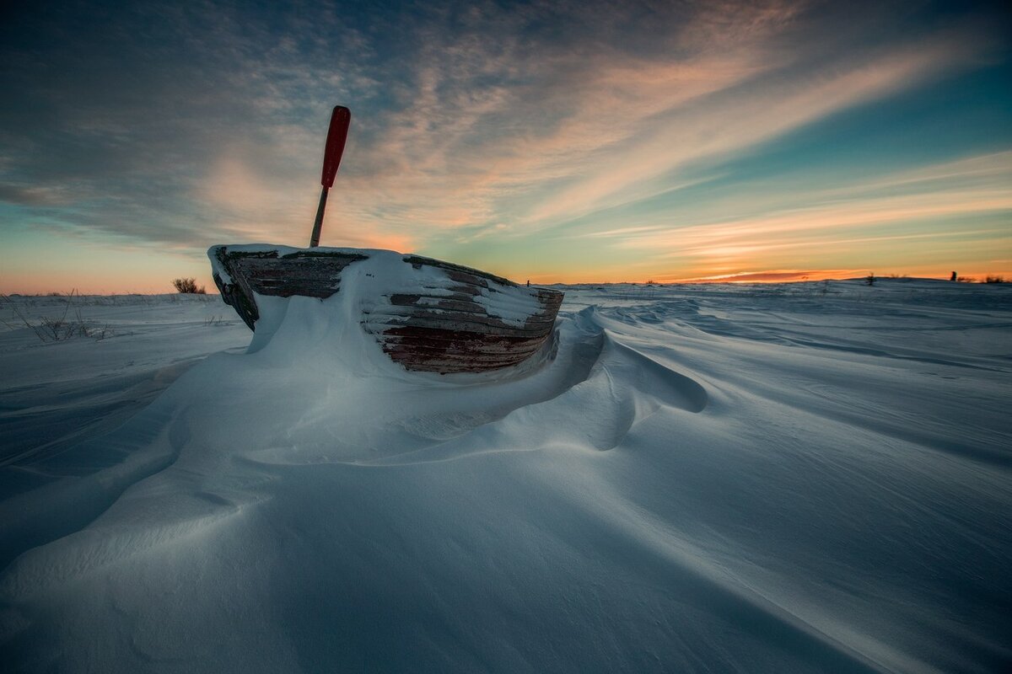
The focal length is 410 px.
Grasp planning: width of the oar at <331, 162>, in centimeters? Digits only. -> 12.9
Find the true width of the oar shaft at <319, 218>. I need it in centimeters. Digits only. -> 4.2
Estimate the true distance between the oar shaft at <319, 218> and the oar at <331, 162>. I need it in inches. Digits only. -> 17.7
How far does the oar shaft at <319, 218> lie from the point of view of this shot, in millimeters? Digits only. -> 3282
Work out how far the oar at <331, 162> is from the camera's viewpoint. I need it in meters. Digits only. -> 3.248
